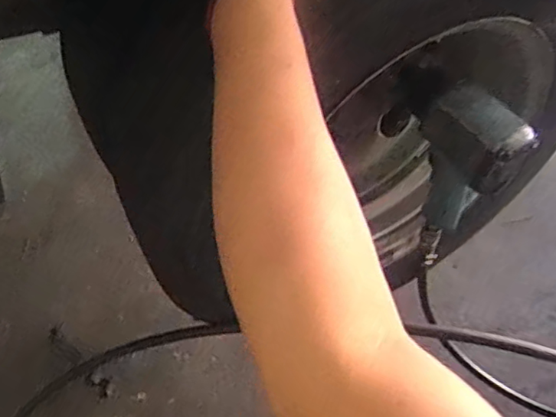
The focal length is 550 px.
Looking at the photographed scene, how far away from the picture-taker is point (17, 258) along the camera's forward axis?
1.142m

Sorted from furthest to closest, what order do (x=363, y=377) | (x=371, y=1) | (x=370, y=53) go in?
(x=370, y=53) → (x=371, y=1) → (x=363, y=377)

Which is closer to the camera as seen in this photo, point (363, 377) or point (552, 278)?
point (363, 377)

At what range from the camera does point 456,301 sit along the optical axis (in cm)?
106.9

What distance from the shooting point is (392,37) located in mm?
473

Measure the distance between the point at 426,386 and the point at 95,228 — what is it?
1034mm

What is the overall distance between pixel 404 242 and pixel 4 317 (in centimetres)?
82.3

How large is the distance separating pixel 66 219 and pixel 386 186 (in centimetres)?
72.7

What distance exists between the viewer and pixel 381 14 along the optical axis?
450 mm

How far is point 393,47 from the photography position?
1.582 feet

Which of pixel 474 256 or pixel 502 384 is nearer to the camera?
pixel 502 384

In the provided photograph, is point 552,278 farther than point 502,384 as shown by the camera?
Yes

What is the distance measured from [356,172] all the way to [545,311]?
1.636 ft

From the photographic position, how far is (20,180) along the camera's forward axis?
130.1cm

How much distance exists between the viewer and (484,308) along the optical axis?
1067 millimetres

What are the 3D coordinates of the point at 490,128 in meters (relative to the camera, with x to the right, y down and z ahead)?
(0.226, -0.086, 0.601)

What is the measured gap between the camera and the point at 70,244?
1.173 metres

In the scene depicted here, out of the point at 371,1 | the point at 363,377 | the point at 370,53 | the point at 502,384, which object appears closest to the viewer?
the point at 363,377

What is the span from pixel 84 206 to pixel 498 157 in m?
0.894

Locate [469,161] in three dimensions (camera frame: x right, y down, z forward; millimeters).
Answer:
(206, -52, 606)

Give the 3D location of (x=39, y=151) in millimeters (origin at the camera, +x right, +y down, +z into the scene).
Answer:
(-613, -147, 1365)

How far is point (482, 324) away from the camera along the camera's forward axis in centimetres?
106.0

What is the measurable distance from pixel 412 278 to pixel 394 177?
16.3 centimetres
